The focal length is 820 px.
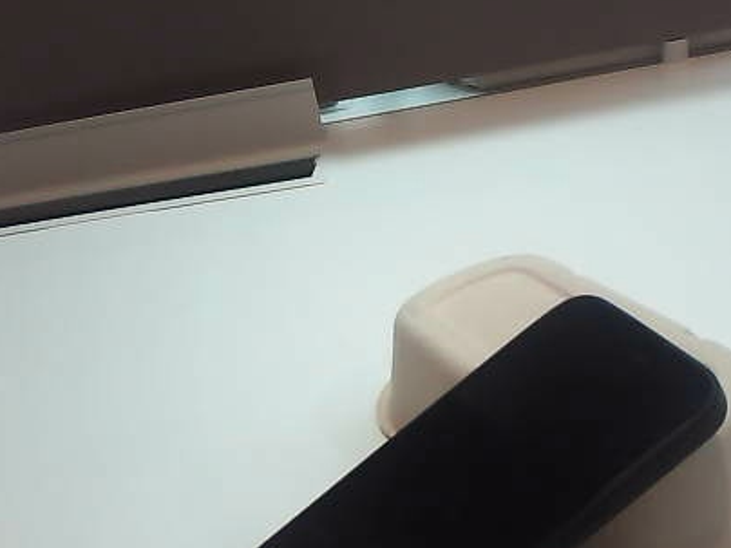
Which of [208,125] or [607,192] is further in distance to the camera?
[208,125]

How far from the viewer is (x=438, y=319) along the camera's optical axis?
339 mm

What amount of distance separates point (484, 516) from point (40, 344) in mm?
367

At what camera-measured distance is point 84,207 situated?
0.737m

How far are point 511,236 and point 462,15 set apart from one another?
0.299 m

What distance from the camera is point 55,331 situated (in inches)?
20.84

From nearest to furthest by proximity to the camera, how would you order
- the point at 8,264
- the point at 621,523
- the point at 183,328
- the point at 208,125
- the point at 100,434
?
the point at 621,523, the point at 100,434, the point at 183,328, the point at 8,264, the point at 208,125

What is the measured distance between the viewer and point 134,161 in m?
0.781

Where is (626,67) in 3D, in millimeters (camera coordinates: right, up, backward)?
(242, 191, -760)

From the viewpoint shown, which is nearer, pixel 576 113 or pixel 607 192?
pixel 607 192

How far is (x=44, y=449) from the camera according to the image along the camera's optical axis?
1.356 ft

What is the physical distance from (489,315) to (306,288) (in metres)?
0.195

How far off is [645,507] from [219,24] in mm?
620

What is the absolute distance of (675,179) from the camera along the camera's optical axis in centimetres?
52.8

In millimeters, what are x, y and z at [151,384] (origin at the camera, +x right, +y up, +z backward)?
(-114, -59, -447)

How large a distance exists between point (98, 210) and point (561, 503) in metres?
0.579

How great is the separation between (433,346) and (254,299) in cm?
20.7

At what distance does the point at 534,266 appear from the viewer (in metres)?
0.359

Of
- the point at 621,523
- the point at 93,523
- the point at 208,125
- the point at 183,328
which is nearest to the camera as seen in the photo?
the point at 621,523

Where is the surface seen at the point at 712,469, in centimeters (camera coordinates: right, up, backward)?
(10.7, -6.0, -24.3)

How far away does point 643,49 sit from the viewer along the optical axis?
74.7cm

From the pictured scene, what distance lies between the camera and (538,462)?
0.237m
